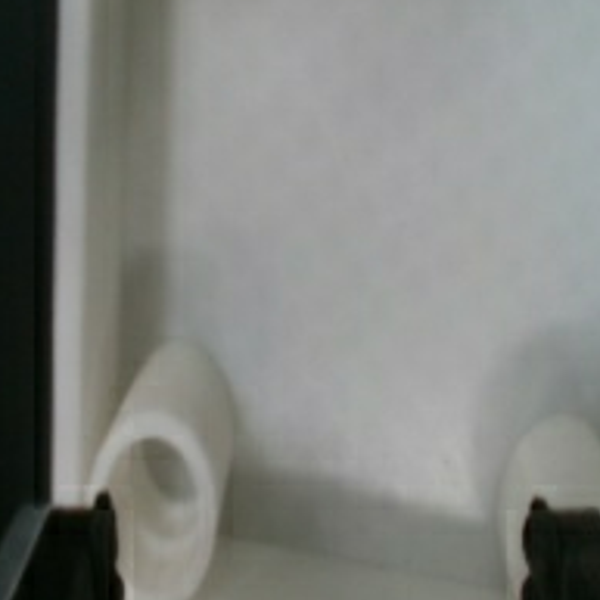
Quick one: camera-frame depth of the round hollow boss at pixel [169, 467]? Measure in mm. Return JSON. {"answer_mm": 131}
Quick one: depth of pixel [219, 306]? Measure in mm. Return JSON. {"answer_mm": 149}
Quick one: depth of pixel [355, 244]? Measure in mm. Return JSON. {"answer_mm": 145}
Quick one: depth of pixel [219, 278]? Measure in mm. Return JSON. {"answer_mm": 147}
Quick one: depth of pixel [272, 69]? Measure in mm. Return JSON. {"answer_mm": 136}
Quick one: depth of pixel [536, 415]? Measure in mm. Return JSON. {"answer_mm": 156}
